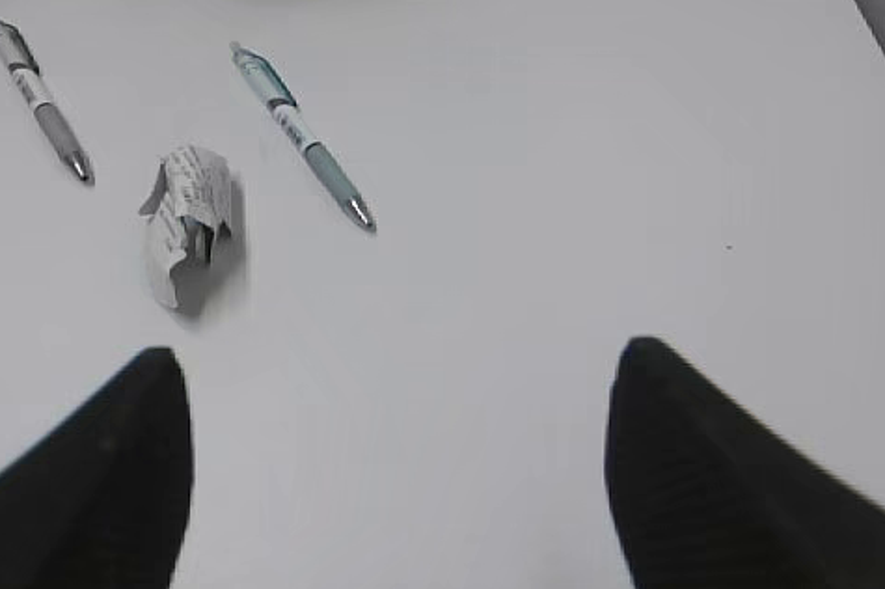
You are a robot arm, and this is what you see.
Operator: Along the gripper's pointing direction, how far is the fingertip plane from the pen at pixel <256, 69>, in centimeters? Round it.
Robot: 37 cm.
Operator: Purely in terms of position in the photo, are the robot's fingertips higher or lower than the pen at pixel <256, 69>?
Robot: Lower.
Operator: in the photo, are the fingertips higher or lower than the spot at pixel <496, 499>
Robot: Higher.
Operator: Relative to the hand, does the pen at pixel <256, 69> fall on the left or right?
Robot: Left.
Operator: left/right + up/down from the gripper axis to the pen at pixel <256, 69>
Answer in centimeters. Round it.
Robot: 7 cm left and 5 cm down.
